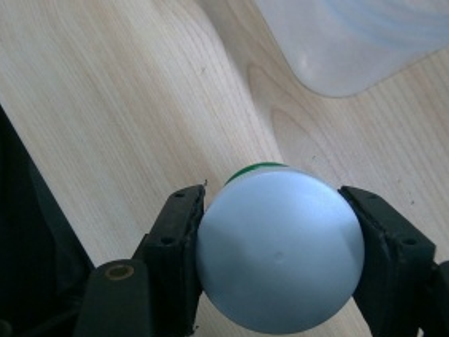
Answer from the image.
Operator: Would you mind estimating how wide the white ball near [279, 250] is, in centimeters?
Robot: 3.9cm.
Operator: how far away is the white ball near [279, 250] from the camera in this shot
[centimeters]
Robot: 7.9cm.
